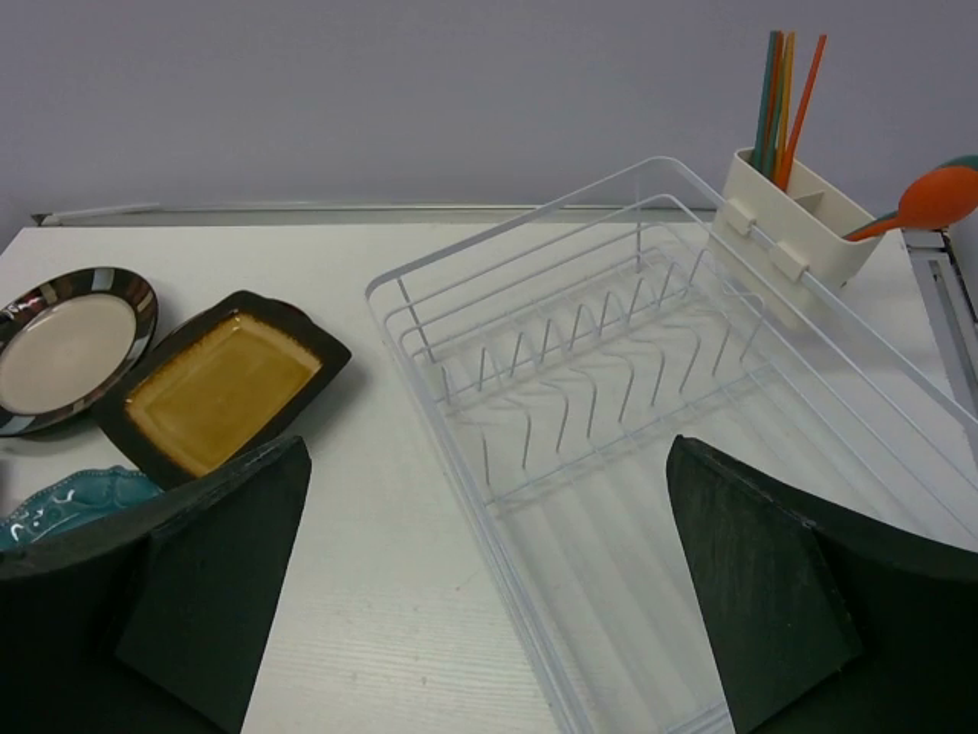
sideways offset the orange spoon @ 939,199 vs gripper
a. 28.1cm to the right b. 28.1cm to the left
a
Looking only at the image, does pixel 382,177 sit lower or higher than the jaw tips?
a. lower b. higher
b
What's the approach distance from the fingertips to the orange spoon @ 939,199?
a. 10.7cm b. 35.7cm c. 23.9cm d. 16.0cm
c
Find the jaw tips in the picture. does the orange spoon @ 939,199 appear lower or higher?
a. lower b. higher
b
